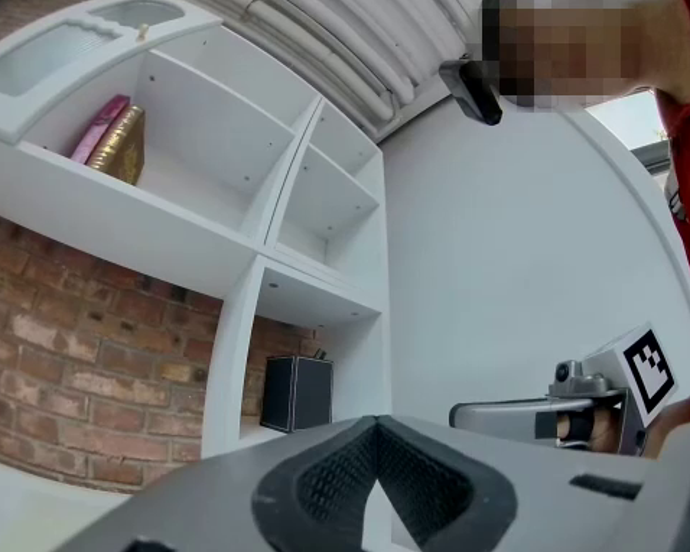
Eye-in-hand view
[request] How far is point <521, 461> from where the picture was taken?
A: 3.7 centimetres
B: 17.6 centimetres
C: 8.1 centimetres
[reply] A: 3.7 centimetres
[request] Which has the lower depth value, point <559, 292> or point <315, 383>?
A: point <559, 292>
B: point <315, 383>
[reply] B: point <315, 383>
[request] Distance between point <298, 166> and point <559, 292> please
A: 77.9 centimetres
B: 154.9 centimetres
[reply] A: 77.9 centimetres
